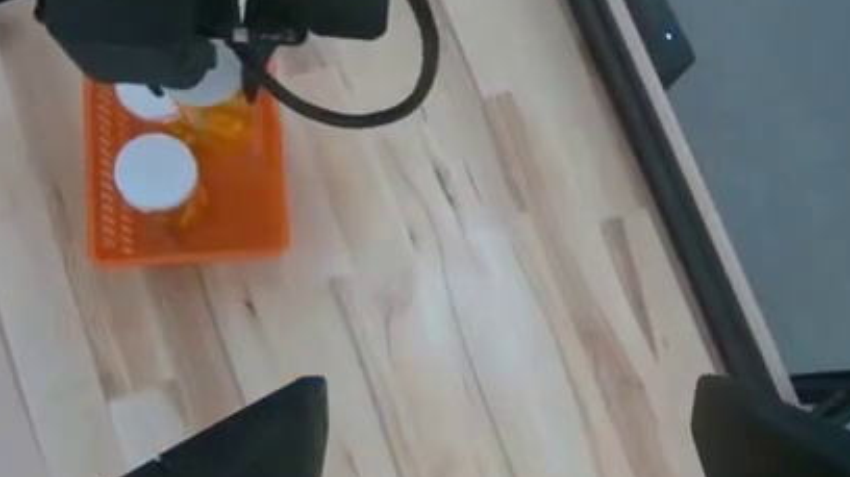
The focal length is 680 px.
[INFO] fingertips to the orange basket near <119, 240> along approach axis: 0.30 m
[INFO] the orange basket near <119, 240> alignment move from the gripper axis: 0.21 m left, 0.06 m down
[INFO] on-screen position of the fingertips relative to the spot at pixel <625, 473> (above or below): above
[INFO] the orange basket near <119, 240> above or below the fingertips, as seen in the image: above
